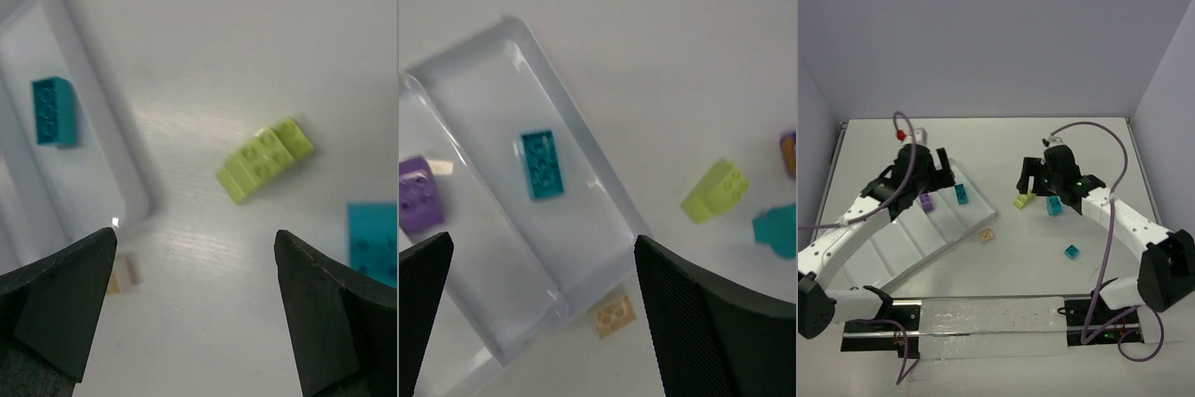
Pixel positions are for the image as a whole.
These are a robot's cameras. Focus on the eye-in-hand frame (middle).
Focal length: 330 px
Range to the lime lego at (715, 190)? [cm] about 36 cm
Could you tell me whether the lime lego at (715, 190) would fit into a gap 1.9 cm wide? no
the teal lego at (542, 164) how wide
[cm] about 3 cm
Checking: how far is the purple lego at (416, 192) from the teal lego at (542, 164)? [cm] about 12 cm
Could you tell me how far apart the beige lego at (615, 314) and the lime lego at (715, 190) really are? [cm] about 18 cm
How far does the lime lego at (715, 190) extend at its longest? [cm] about 7 cm
